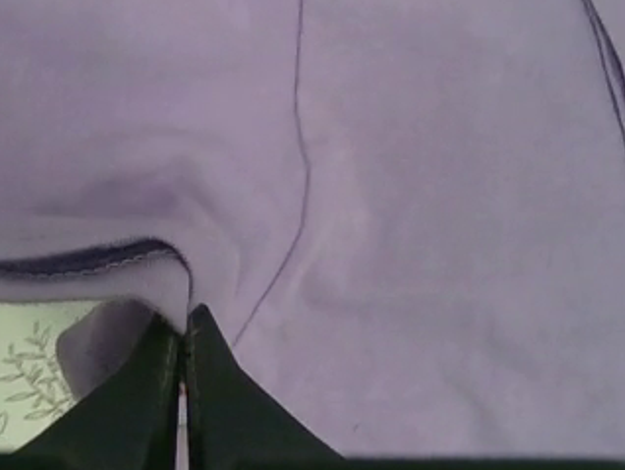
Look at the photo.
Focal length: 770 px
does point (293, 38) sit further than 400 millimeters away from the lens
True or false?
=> false
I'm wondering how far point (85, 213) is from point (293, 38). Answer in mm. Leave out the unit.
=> 87
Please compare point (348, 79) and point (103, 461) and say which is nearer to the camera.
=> point (103, 461)
